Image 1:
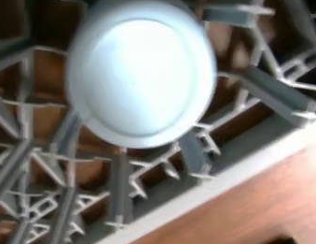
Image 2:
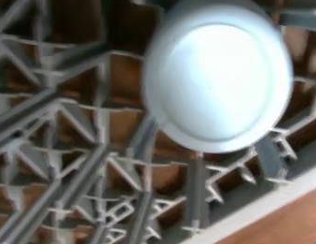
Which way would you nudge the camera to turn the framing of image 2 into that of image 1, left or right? right
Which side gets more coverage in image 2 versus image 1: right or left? left
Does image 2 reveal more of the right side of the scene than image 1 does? no
